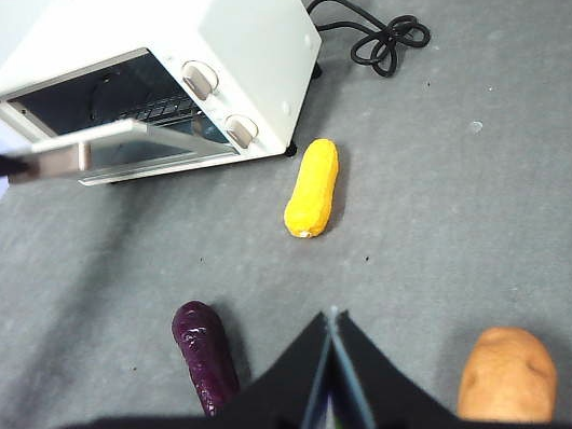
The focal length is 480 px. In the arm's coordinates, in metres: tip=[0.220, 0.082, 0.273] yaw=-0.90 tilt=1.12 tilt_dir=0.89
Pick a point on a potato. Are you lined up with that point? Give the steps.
Potato: at (507, 374)
Where the gripper would land if lowered vertically: below the image
Error right in the image ≈ 0.034 m
Error up in the image ≈ 0.062 m
Image right, in the arm's axes = (cos(yaw), sin(yaw)) = (cos(-0.90), sin(-0.90)) = (0.622, -0.783)
Image up, in the arm's axes = (-sin(yaw), cos(yaw)) = (0.783, 0.622)
Move = error right × image right + error up × image up = 0.034 × (0.622, -0.783) + 0.062 × (0.783, 0.622) = (0.070, 0.012) m
Target = tip + move = (0.220, 0.082) + (0.070, 0.012) = (0.290, 0.094) m
Distance to move = √(0.070² + 0.012²) = 0.071 m
Lined up (within 0.02 m)? 0.071 ≥ 0.02, so no
